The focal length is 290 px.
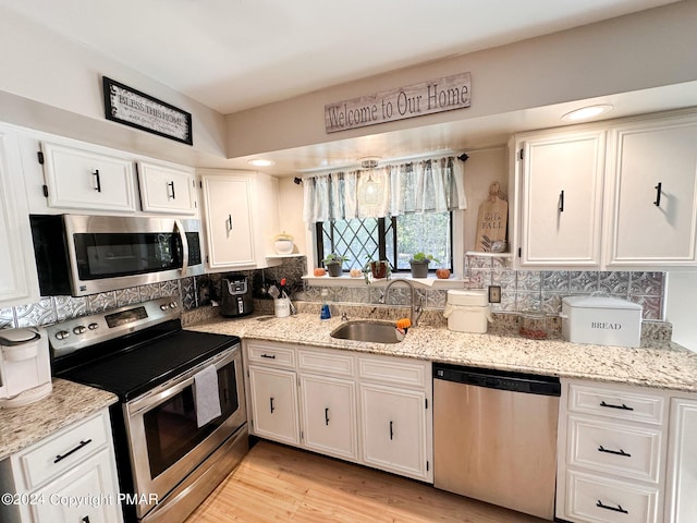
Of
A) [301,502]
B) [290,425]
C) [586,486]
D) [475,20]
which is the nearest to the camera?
[475,20]

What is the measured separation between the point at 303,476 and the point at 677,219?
104 inches

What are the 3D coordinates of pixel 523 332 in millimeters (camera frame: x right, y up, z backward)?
(1146, -468, -1887)

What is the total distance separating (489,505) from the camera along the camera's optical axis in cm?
170

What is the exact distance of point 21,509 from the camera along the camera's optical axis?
1.06 m

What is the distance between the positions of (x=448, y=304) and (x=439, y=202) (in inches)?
29.7

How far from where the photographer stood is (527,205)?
5.59 feet

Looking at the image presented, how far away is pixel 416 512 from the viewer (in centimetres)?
167

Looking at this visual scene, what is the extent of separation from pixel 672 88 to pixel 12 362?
3.05 m

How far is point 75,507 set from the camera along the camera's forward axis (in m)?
1.21

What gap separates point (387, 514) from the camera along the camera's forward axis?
5.46 ft

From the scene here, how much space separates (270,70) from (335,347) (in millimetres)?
1633

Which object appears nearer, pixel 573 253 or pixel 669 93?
pixel 669 93

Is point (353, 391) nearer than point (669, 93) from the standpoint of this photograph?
No

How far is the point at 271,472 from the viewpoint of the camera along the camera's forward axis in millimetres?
2000

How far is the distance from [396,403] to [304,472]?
2.85 feet

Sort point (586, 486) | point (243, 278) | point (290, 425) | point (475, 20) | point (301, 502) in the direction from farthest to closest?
point (243, 278)
point (290, 425)
point (301, 502)
point (586, 486)
point (475, 20)

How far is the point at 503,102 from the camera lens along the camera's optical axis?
1.40 meters

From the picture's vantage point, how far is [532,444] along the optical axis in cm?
150

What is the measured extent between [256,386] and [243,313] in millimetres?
685

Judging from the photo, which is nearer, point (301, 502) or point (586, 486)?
point (586, 486)

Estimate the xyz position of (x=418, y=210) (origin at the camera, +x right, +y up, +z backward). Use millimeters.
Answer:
(539, 389, -2209)

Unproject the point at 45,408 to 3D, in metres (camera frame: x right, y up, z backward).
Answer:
(-1.32, -0.64, -1.25)
